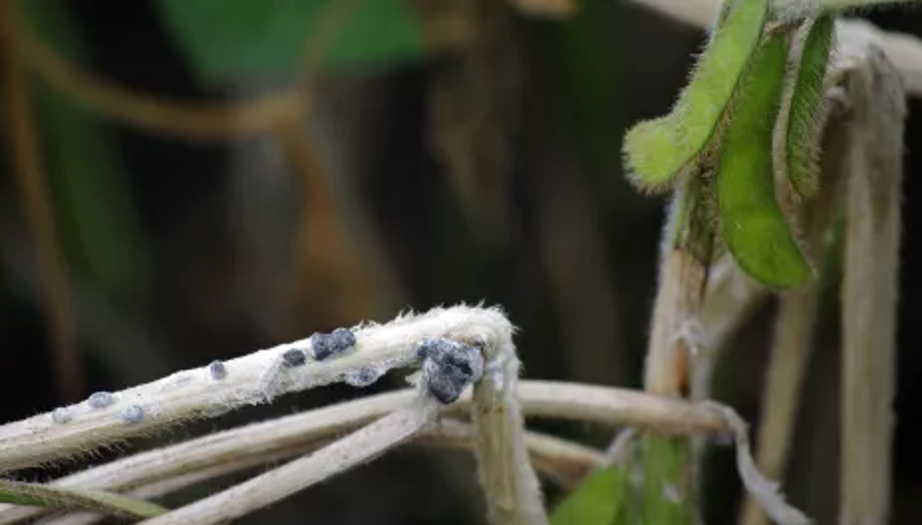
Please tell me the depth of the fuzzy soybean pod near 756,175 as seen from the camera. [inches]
13.0
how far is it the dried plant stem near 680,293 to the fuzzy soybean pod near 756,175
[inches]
1.5
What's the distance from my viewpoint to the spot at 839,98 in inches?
14.6
